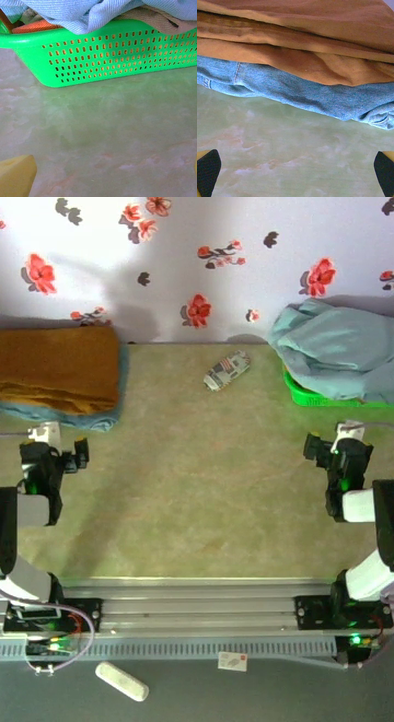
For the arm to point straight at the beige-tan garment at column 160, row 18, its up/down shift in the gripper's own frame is seventy-eight millimetres up.
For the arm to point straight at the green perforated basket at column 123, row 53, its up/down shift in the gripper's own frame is forty-one millimetres up.
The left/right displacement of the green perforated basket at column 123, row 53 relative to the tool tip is twelve millimetres right.
